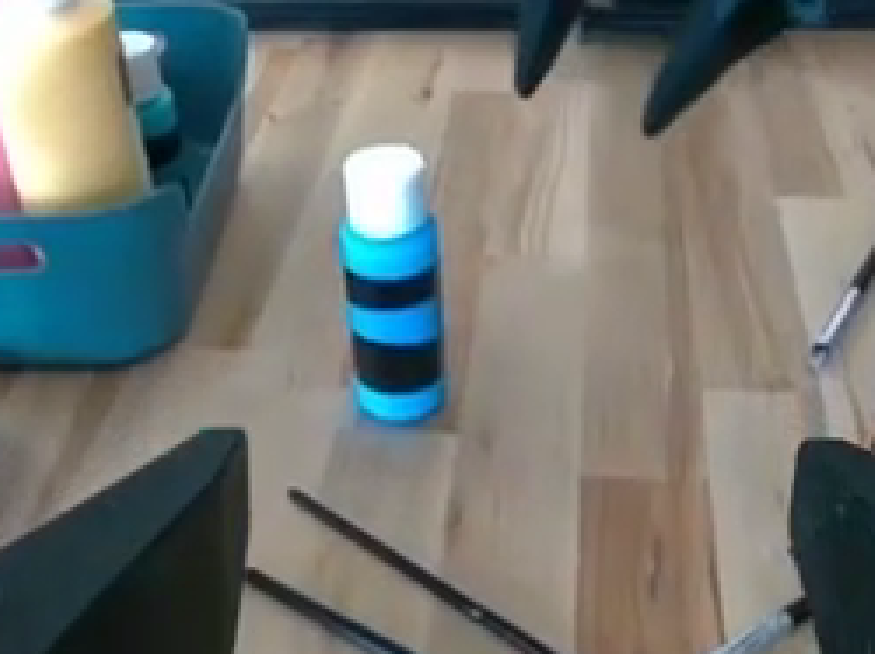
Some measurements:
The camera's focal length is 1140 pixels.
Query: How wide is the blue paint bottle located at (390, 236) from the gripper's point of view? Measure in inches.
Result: My estimate is 1.2 in.
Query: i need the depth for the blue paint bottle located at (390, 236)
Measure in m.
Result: About 0.373 m.
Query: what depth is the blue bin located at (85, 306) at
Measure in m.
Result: Somewhere near 0.427 m.
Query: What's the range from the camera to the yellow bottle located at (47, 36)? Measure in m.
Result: Around 0.385 m.
